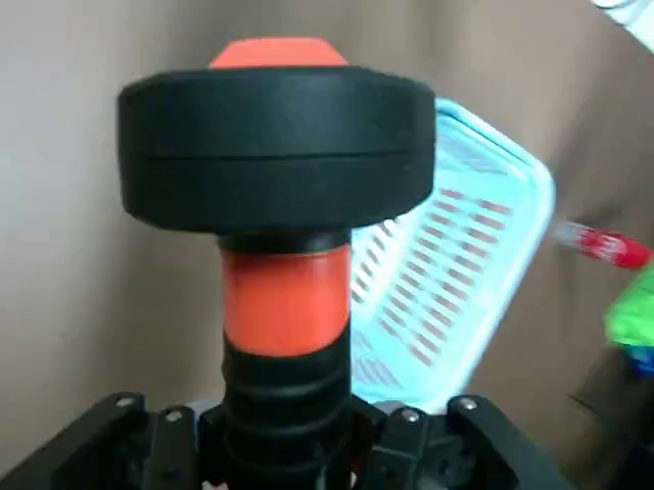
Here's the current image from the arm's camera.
Input: How far does the spot at pixel (x=546, y=291) lie from the point of view of this shot (cm)? A rough figure will do. Number only.
Output: 77
Input: How far does the spot at pixel (x=569, y=45) lie from the point of view of this shot (cm)? A rough figure will do. Number only.
Output: 61
Input: How far does the spot at pixel (x=88, y=229) lie from the point of view of this shot (cm)? A rough figure will do. Number only.
Output: 43
Input: How far does the spot at pixel (x=611, y=242) lie from the point of view of this shot (cm)? A rough figure will do. Number only.
Output: 65
